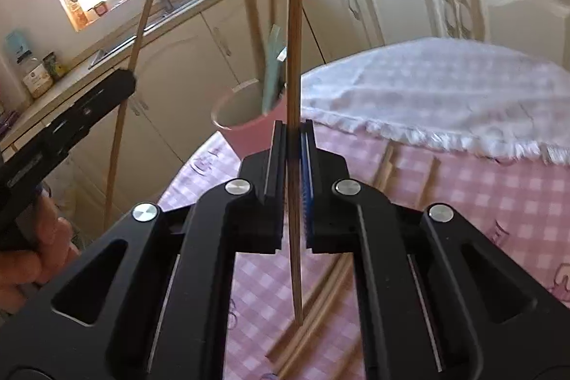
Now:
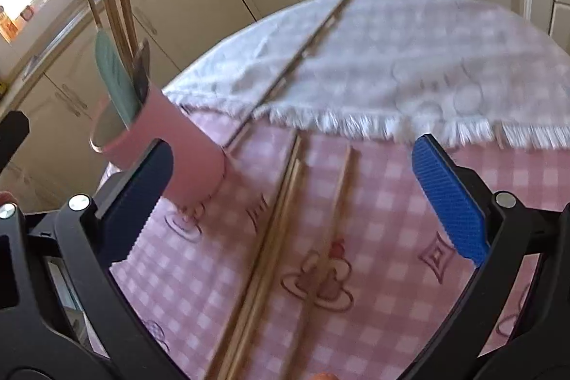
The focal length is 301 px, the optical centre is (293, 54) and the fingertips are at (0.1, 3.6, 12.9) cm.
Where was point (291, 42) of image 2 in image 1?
[384, 75]
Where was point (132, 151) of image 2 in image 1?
[260, 134]
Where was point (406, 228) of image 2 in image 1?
[473, 216]
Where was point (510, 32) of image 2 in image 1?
[557, 81]
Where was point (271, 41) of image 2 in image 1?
[366, 73]
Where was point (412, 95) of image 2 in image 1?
[481, 121]
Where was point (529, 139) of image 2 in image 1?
[565, 158]
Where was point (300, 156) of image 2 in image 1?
[392, 161]
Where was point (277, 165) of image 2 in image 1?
[371, 167]
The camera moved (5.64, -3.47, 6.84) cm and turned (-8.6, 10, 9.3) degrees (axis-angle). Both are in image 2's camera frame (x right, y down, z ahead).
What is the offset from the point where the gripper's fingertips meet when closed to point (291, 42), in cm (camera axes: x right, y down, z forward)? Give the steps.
Same point in image 1: (384, 75)
Lens distortion: too large to triangulate
Depth by eye ≈ 36.5 cm
Right of the camera = (x − centre x) × depth ÷ focal length = (291 − 293) × 36.5 ÷ 301 = -0.2 cm
Down from the camera = (y − centre y) × depth ÷ focal length = (42 − 54) × 36.5 ÷ 301 = -1.5 cm
From the fingertips = (right, down, depth) − fingertips = (-0.2, -1.5, 36.5) − (0.1, 3.6, 12.9) = (-0.3, -5.1, 23.6) cm
Between the fingers? no
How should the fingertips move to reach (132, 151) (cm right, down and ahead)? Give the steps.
Same point in image 1: (260, 134)
Lens distortion: too large to triangulate
Depth by eye ≈ 19.6 cm
Right of the camera ≈ -12.3 cm
Down from the camera ≈ 7.4 cm
From the fingertips = (right, down, depth) − fingertips = (-12.3, 7.4, 19.6) − (0.1, 3.6, 12.9) = (-12.4, 3.8, 6.7) cm
Between the fingers? no
